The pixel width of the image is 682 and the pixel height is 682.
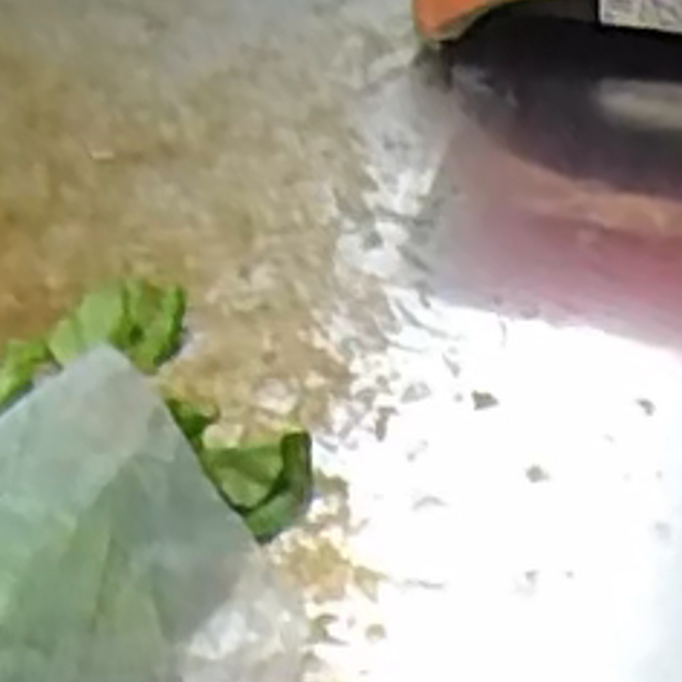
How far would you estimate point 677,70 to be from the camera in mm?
777

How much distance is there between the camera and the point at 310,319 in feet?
2.27

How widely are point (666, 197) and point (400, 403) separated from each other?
0.20 m

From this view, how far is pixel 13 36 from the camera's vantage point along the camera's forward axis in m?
0.84

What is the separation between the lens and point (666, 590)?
1.938ft

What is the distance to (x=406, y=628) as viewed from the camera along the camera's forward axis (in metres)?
0.59

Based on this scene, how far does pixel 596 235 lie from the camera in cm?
75.8

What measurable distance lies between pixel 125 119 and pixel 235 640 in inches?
11.45

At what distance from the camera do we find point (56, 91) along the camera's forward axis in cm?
82.0

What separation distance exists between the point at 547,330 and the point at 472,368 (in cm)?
3.6

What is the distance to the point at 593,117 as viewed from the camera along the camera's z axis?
0.79 m

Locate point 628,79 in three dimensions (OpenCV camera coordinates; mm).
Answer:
(131, -119, 786)

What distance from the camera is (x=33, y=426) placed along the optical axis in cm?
55.6

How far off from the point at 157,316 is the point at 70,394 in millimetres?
140

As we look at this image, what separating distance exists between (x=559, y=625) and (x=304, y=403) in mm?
137

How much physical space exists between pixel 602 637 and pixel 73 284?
0.27 m

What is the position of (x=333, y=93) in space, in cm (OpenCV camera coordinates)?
(-0.3, -11.0, 77.6)

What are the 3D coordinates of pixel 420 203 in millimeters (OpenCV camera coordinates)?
(34, -58, 730)
